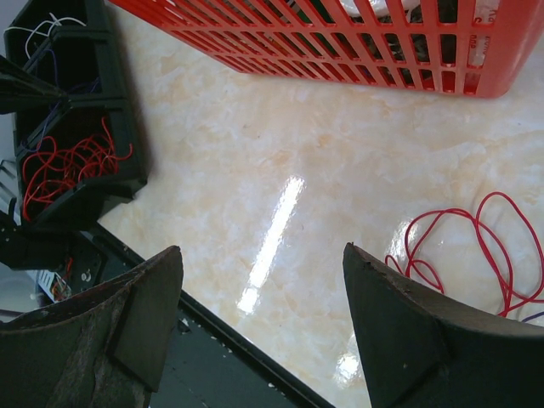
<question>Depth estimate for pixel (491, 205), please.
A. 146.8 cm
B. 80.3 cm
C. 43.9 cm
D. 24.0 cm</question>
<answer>D.</answer>
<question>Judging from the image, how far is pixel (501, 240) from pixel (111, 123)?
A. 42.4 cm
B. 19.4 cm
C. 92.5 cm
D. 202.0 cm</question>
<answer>A.</answer>
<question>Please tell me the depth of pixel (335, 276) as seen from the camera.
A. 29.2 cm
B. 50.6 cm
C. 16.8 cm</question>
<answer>A.</answer>
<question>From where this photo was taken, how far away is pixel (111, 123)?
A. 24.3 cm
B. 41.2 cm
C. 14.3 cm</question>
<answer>B.</answer>
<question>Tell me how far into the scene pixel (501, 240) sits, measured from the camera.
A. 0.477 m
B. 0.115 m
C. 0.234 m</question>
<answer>C.</answer>
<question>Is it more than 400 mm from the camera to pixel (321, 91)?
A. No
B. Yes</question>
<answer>A.</answer>
